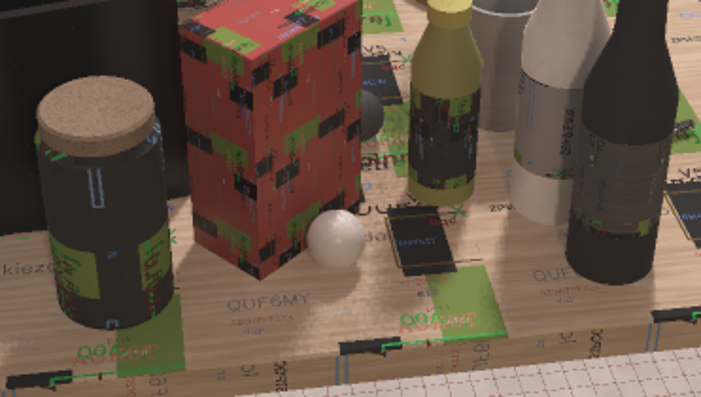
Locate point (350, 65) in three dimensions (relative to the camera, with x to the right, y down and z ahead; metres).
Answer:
(0.000, -0.088, 0.945)

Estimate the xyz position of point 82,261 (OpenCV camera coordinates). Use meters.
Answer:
(-0.165, 0.039, 0.891)

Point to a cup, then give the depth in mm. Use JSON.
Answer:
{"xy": [501, 38], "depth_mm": 1048}

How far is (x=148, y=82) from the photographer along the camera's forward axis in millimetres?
975

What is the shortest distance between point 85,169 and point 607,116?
32.0cm

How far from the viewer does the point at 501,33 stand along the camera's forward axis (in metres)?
1.04

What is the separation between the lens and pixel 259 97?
0.88m

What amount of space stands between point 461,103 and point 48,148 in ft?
0.94

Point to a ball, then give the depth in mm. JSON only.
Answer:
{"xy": [337, 239], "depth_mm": 953}

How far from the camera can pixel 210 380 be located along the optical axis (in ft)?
3.00

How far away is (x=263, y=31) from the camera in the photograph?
34.98 inches

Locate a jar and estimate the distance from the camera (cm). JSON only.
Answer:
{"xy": [104, 201], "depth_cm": 86.1}

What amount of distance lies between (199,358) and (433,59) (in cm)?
25.2

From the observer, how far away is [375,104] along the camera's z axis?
3.534 feet

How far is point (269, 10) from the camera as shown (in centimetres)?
90.9

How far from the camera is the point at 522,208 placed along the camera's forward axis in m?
1.02

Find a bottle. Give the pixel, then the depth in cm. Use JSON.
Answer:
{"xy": [626, 133], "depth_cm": 89.2}
